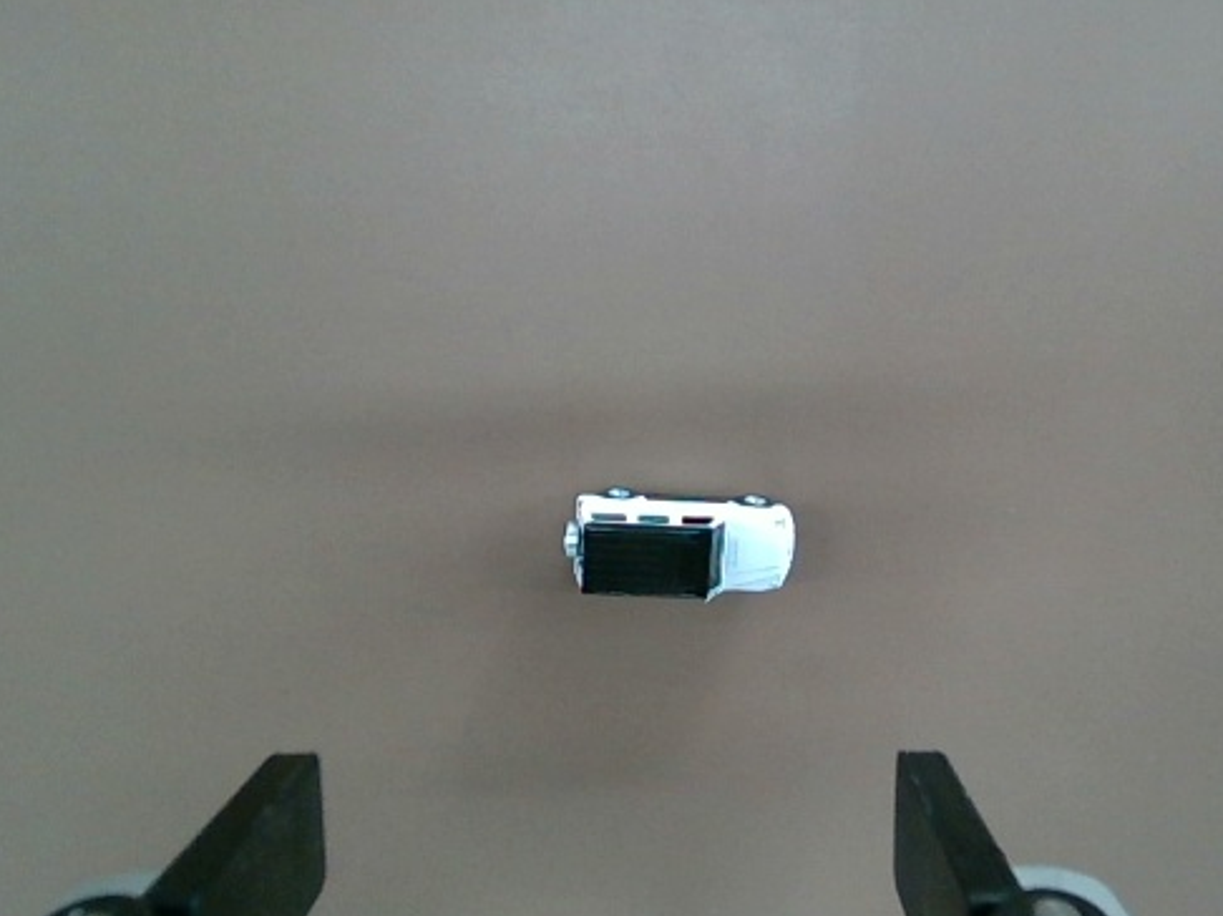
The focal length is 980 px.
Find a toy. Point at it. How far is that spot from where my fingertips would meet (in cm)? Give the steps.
Where the fingertips would meet: at (610, 772), depth ~ 16.4 cm
Toy: at (650, 544), depth ~ 53.4 cm
Ahead = object depth - fingertip depth = 53.4 - 16.4 = 37.0 cm
Right of the fingertips ~ -0.1 cm
Down from the fingertips ~ 1.5 cm
Distance = sqrt(ahead**2 + right**2 + down**2) = sqrt(37.0**2 + (-0.1)**2 + 1.5**2) = 37.0 cm
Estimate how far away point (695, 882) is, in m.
0.631
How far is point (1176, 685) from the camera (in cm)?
61.4
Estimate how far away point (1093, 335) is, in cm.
56.8
